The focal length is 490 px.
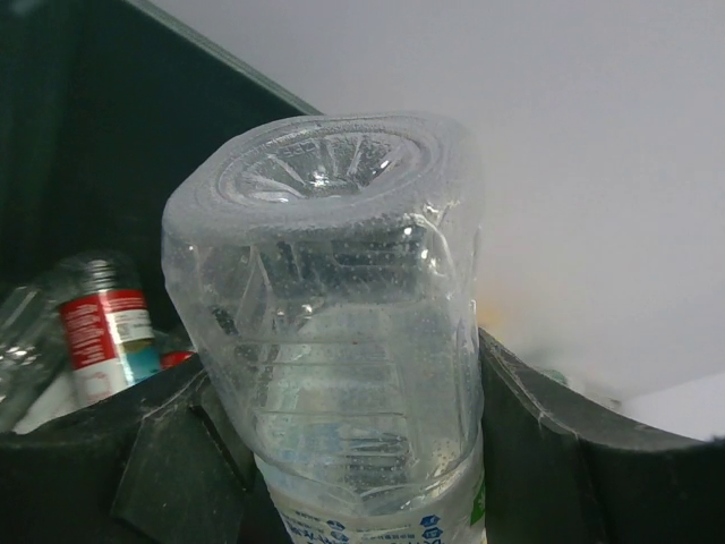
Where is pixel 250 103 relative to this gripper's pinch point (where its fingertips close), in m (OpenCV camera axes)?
(-0.072, -0.124, 0.162)

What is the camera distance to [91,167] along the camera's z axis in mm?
359

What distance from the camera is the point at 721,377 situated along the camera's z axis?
0.913 m

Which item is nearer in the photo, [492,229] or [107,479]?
[107,479]

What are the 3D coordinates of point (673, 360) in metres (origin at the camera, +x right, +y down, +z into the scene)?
(0.579, 0.165, 0.882)

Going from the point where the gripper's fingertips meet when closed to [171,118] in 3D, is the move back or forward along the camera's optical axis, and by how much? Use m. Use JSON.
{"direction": "forward", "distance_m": 0.174}

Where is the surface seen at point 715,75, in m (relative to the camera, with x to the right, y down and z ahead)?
(0.323, -0.180, 0.433)

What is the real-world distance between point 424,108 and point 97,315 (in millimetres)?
339

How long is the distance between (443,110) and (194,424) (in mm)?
438

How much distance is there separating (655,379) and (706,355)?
0.386ft

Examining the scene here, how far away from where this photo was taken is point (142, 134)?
334mm

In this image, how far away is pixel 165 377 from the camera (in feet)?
0.323

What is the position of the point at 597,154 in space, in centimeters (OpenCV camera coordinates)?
(24.8, -12.4, 50.7)

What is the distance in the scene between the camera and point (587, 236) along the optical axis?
610 millimetres

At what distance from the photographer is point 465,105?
469 millimetres

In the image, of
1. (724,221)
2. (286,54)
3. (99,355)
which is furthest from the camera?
(724,221)

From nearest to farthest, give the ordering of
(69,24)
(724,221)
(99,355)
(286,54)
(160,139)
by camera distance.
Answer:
(69,24)
(160,139)
(99,355)
(286,54)
(724,221)

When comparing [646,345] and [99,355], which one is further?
[646,345]

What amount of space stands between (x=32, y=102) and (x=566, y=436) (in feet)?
1.154

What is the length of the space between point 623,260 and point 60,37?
64.7 cm

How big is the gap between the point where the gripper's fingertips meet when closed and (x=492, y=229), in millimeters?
488

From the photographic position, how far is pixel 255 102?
31.2cm

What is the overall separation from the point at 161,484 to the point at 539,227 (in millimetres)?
587

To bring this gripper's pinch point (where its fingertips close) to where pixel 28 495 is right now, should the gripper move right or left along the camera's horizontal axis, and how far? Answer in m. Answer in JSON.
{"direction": "left", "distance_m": 0.037}

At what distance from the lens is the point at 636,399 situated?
1.036 metres

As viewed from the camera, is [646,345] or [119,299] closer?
[119,299]

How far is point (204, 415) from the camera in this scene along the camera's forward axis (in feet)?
0.309
